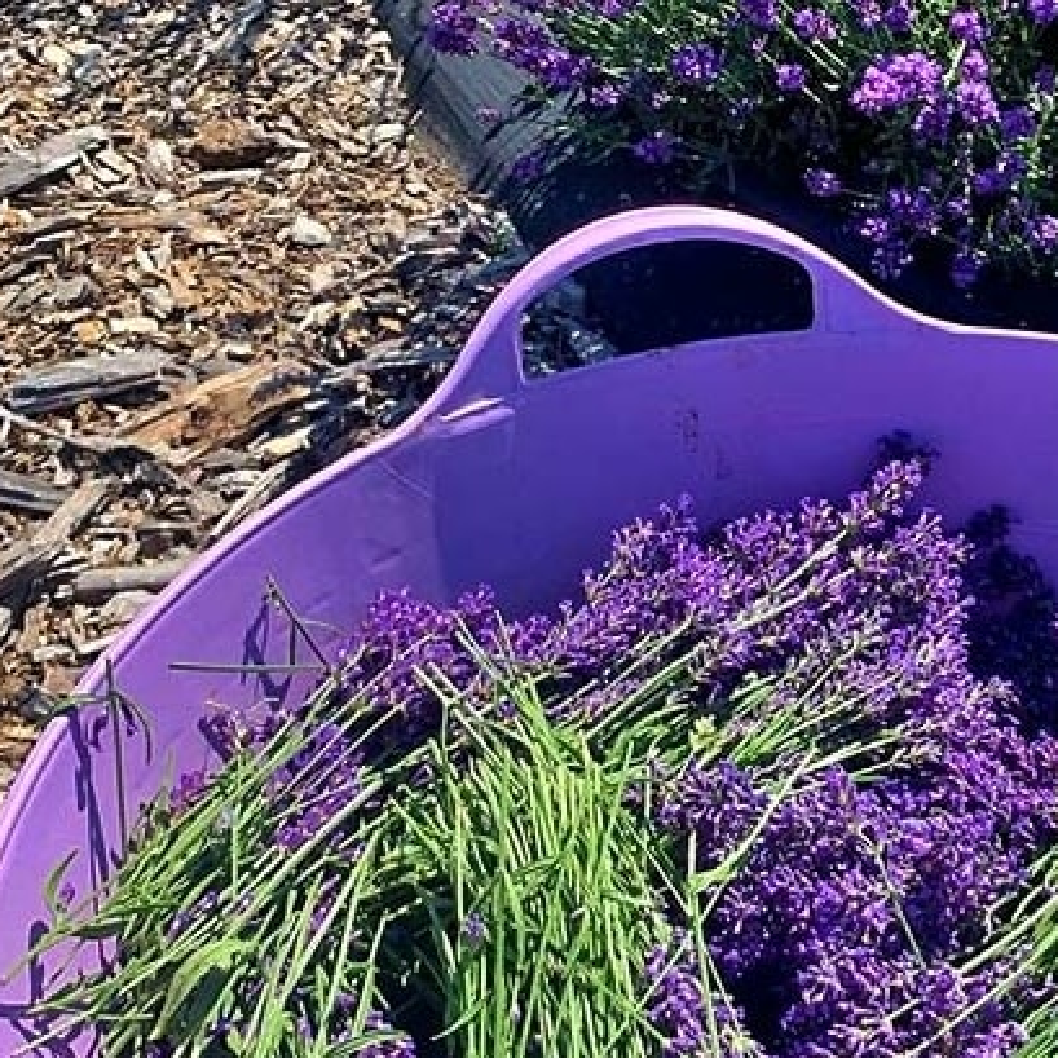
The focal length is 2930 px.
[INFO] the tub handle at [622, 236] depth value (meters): 0.74
